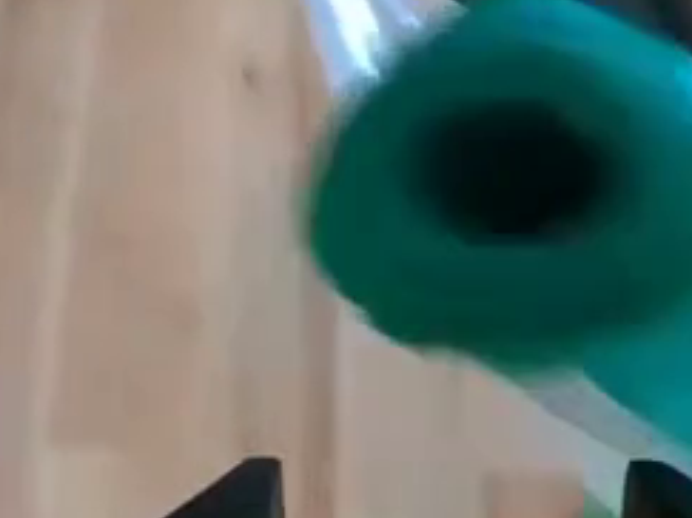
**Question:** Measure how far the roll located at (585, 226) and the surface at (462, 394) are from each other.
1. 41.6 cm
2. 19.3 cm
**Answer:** 2

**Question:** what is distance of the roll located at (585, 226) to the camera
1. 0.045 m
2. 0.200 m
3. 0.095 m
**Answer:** 3

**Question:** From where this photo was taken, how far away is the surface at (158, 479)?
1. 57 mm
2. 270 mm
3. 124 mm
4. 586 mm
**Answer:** 2

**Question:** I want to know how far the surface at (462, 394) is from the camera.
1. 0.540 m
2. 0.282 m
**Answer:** 2

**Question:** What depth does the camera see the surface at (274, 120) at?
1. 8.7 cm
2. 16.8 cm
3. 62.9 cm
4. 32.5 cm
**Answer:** 4

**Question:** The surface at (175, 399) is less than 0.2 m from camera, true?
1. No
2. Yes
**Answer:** 1

